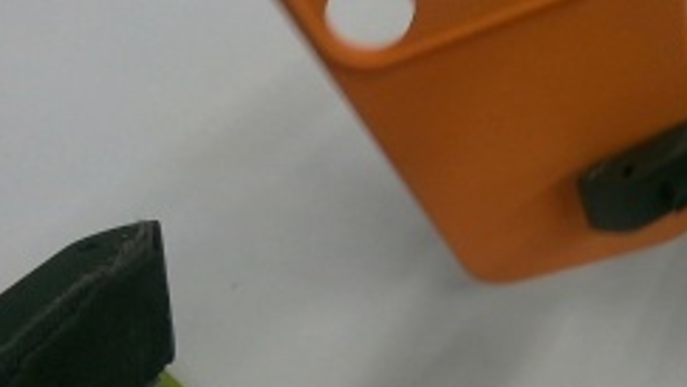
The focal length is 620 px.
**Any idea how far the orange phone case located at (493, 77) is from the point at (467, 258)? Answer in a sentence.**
The real-world distance between the orange phone case located at (493, 77) and the point at (467, 258) is approximately 6.8 cm.

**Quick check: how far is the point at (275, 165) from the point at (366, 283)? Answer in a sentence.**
Going straight from the point at (275, 165) to the point at (366, 283) covers 6.6 cm.

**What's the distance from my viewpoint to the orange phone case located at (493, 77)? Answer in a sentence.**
Relative to the camera, the orange phone case located at (493, 77) sits at a depth of 12.6 cm.

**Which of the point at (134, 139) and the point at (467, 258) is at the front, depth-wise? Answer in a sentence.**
Of the point at (134, 139) and the point at (467, 258), nearest the camera position is the point at (467, 258).

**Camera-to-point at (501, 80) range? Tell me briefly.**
The point at (501, 80) sits 12.7 cm from the camera.

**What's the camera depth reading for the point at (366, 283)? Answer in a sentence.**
In this image, the depth of the point at (366, 283) is roughly 23.1 cm.

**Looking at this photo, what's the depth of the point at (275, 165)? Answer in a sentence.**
The estimated depth of the point at (275, 165) from the camera is 26.2 cm.

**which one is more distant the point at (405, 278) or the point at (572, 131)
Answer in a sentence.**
Of the point at (405, 278) and the point at (572, 131), the more remote from the camera is the point at (405, 278).

